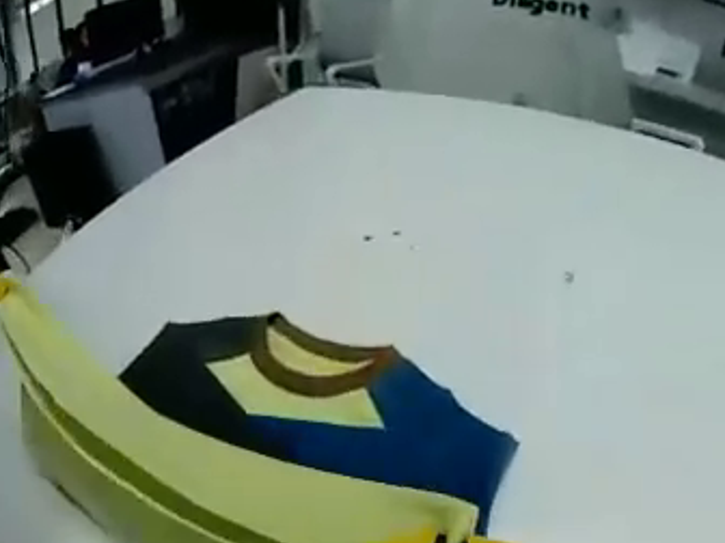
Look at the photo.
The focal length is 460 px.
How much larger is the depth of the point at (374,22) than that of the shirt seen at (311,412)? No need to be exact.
roughly 1.6 m
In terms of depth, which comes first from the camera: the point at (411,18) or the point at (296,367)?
the point at (296,367)
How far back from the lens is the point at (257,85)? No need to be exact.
roughly 2.4 m
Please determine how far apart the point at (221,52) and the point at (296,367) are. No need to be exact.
roughly 2.3 m
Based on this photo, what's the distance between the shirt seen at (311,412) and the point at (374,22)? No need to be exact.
roughly 2.1 m
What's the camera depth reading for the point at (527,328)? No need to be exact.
roughly 0.4 m
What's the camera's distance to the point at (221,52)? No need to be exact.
roughly 2.1 m
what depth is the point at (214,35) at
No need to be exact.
roughly 2.6 m
